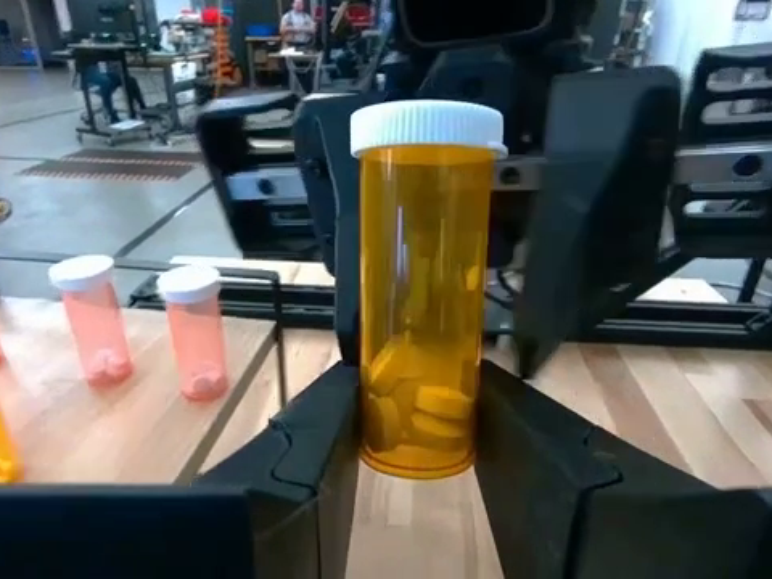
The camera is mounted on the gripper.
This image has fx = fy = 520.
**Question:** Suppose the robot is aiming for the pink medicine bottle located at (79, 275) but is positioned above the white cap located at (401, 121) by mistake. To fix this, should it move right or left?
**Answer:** left

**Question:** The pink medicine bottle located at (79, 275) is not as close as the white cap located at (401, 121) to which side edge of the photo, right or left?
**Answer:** right

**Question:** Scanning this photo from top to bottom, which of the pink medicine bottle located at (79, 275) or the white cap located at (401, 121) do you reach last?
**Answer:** the pink medicine bottle

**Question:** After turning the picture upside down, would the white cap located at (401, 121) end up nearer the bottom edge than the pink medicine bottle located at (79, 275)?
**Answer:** yes

